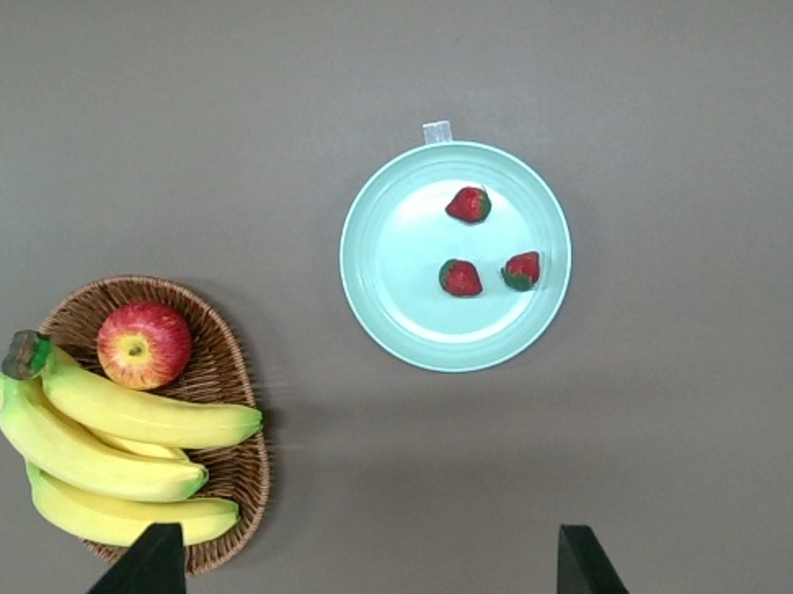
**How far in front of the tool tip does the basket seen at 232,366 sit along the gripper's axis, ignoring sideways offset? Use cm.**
About 39.4 cm along the axis.

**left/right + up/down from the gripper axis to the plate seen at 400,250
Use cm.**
The alignment correction needed for the plate seen at 400,250 in the gripper frame is 0.1 cm to the left and 7.0 cm up.

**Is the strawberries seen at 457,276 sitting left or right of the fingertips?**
Hmm, right.

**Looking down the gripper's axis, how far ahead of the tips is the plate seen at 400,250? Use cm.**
The plate seen at 400,250: 40.7 cm.

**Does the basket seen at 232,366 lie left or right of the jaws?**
I'd say left.

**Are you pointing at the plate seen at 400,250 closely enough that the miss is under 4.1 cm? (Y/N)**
N.

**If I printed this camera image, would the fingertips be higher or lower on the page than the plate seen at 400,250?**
The fingertips are lower in the camera image.

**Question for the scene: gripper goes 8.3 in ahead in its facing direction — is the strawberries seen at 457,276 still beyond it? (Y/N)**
Y.

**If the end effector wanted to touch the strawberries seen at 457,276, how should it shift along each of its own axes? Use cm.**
You'd move 4.7 cm to the right, 4.9 cm up and 37.4 cm forward.

